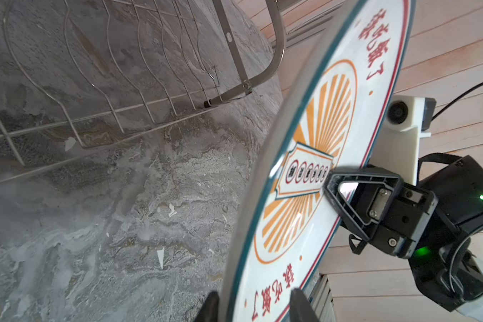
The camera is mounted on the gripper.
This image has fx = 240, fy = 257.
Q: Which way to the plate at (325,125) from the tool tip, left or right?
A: right
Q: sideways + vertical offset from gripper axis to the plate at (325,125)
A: right: 1.4 inches, then up: 1.9 inches
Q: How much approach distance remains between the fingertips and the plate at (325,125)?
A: 2.2 inches
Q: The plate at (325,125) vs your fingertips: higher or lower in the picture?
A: higher
